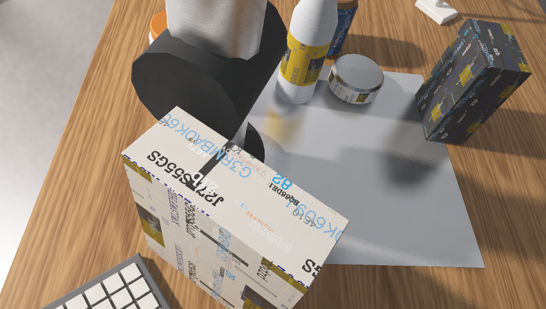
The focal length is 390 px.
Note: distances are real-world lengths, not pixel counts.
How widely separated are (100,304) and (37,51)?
1.736m

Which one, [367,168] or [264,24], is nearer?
[264,24]

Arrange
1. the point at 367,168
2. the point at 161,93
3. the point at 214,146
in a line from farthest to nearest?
the point at 367,168, the point at 161,93, the point at 214,146

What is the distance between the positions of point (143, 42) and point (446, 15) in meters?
0.581

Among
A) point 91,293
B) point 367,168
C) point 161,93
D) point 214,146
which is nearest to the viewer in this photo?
point 214,146

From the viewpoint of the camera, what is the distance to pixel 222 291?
39.0 centimetres

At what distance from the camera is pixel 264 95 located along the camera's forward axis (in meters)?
0.605

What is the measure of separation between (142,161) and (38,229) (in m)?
0.243

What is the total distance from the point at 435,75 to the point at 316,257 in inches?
17.29

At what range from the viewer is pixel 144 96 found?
1.181 ft

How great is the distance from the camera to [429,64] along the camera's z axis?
0.711 meters

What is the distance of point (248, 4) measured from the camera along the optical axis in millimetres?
286

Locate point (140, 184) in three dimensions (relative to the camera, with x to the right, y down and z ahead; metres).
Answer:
(-0.105, 0.024, 0.311)

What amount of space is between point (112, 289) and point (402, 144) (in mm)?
437

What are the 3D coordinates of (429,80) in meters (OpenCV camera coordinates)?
(0.245, -0.115, 0.614)

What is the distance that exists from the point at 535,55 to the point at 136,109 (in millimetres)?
760

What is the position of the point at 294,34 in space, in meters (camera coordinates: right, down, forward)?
(0.028, -0.157, 0.511)

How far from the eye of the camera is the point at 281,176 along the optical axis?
29.8 cm

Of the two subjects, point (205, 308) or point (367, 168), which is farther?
point (367, 168)

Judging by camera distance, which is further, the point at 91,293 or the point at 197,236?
the point at 91,293

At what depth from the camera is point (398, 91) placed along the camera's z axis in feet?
2.158

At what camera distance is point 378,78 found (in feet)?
2.019

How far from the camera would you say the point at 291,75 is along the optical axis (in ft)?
1.843
